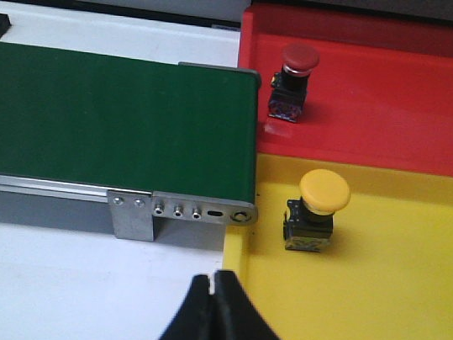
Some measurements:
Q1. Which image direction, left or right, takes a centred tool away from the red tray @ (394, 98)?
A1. left

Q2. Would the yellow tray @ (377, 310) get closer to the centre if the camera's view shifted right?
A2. yes

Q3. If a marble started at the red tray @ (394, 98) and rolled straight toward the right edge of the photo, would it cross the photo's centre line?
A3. no

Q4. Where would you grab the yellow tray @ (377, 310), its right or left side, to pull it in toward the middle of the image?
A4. left

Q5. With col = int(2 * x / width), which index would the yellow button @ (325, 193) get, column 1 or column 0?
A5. column 1

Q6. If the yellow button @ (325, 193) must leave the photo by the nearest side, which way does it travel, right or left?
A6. right

